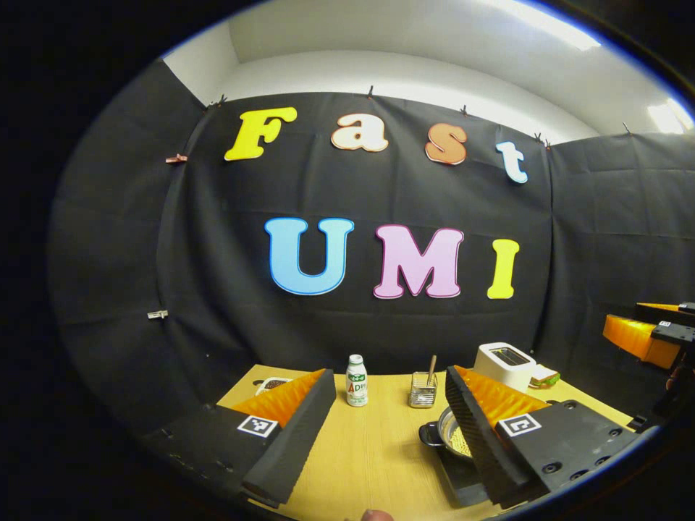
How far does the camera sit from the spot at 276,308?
0.862 m
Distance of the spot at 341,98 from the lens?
0.879 m
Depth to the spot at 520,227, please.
0.859 m
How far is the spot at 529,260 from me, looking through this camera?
0.861 m
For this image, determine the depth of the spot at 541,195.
0.855 m
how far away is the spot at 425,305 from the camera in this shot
0.873 m
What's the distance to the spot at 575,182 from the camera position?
0.685 m
